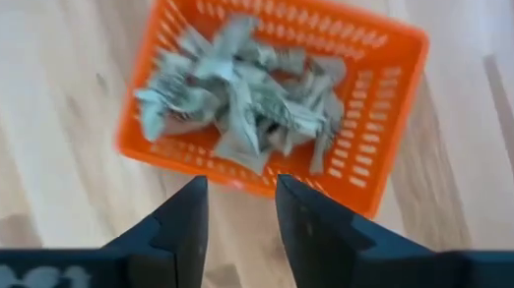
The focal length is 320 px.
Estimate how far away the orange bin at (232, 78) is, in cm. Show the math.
Physical span: about 15.3 cm
Opposite edges: (139, 50), (402, 131)
Span in pixels = sqrt((402 - 139)^2 + (131 - 50)^2) = 275 px
Distance from the camera = focal length * physical span / span in pixels = 320 * 15.3 / 275 = 17.8 cm
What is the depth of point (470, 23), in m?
0.232
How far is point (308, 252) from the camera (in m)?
0.079
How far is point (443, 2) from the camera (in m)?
0.231
